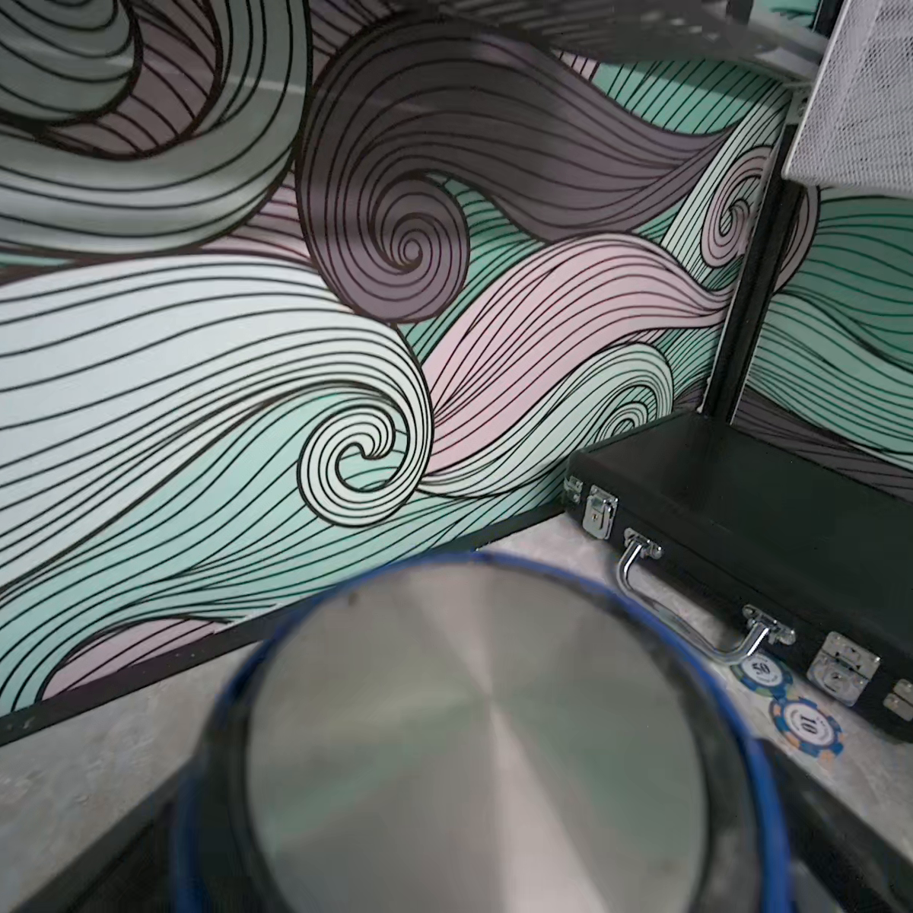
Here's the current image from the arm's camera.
In this image, the depth of the black case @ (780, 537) is roughly 38.1 cm.
To line the gripper up with the black case, it needs to move 22.1 cm right.
